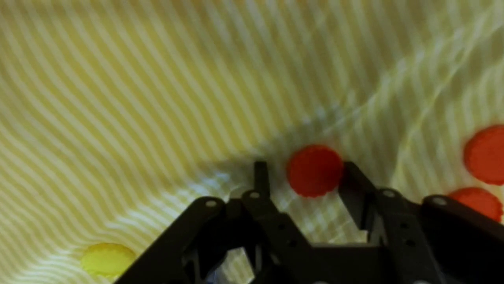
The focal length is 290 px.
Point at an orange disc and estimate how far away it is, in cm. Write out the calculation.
Location: (315, 164)
Edges: (287, 171), (342, 171)
Size in the image = 342 − 287 = 55 px
Physical size ≈ 3.0 cm
Depth = focal length × physical size / size in the image = 290 × 3.0 / 55 = 15.8 cm
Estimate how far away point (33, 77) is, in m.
0.138
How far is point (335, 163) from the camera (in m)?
0.156
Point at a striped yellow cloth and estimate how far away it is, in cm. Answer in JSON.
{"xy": [162, 91], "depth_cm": 14.0}
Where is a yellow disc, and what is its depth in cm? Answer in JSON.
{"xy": [107, 257], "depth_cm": 18.7}
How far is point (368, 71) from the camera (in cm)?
13.3
